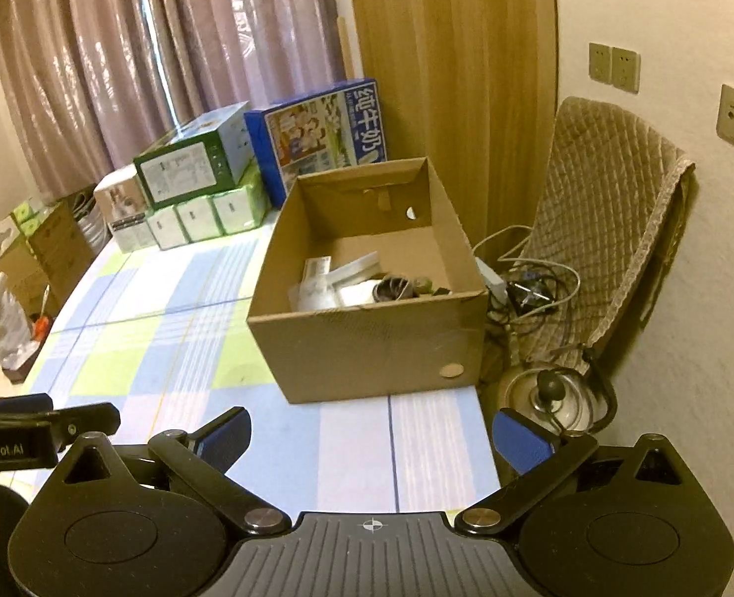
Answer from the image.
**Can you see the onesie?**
no

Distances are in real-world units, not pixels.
**Give an estimate of the distance between point (379, 220) and point (117, 209). A rough figure will do. Use a full sentence.**
In the real scene, point (379, 220) and point (117, 209) are separated by 0.60 meters, point to point.

